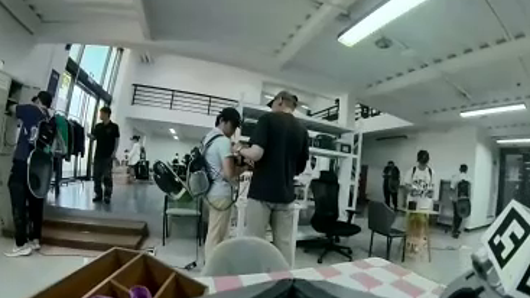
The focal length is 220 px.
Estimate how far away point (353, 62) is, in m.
3.24
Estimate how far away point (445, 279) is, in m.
2.13
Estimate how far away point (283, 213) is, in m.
1.66
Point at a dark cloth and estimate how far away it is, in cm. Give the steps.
Pixel: (279, 132)
Edges: (277, 203), (281, 113)
Size in the image = sqrt((281 - 277)^2 + (203 - 113)^2) = 90 px
Real size: about 64.9 cm
Depth = focal length * real size / size in the image = 220 * 64.9 / 90 = 158.6 cm
